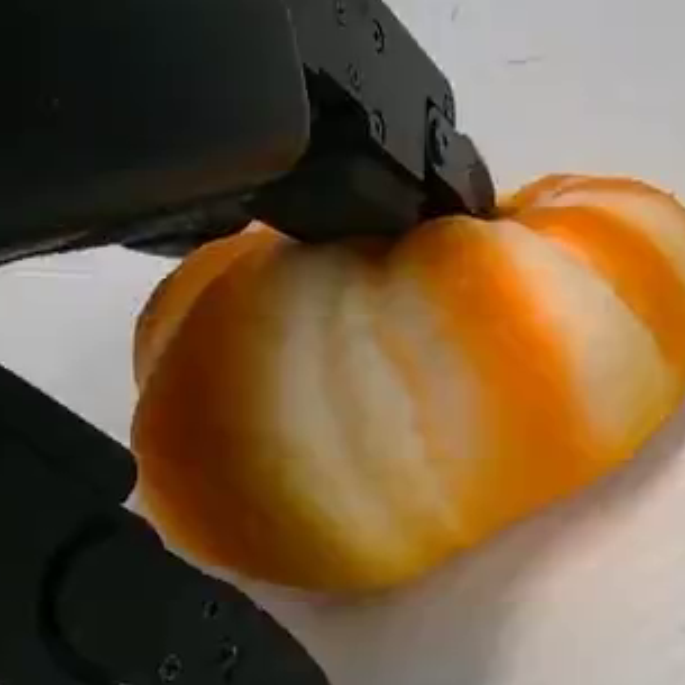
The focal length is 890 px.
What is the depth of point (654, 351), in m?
0.145
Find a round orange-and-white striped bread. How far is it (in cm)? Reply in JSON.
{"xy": [358, 407], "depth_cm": 13.5}
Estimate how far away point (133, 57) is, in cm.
7.0
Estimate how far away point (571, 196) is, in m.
0.158
